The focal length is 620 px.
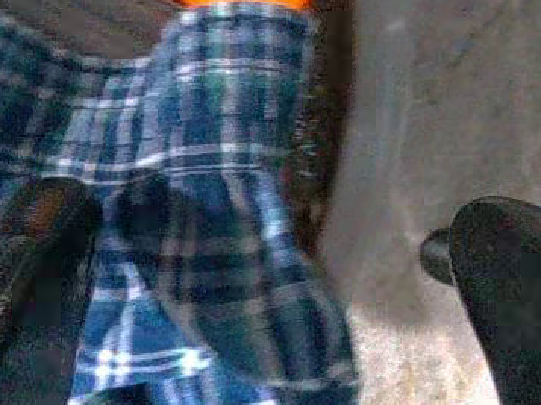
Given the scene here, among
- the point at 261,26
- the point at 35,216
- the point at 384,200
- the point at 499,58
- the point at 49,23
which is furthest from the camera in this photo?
the point at 499,58

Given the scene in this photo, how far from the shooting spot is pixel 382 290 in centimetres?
75.8

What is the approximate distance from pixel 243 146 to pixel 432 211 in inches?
26.21

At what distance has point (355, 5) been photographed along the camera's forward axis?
0.492ft

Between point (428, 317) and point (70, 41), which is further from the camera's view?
point (428, 317)

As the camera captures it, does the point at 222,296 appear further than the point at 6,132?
No

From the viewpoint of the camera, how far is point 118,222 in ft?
0.35

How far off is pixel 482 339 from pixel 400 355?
0.70 meters

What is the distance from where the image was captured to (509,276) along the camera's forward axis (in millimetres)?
89

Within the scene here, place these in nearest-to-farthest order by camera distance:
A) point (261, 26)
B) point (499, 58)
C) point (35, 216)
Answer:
point (35, 216), point (261, 26), point (499, 58)

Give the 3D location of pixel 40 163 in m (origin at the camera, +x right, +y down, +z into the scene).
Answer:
(-0.046, -0.008, 0.119)

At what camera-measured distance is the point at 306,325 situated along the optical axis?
0.09 meters

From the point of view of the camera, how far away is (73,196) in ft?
0.29

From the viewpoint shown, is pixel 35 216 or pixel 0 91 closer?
pixel 35 216

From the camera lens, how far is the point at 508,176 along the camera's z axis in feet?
2.37

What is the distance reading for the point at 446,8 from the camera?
0.71 metres

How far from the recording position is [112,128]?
0.12m

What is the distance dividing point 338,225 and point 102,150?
0.06 metres

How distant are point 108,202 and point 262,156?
31 mm

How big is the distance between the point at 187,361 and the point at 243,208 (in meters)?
0.03

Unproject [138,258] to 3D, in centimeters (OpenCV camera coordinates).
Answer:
(-2.3, 1.0, 10.4)

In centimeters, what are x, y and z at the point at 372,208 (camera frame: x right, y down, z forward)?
(2.5, 0.1, 15.5)
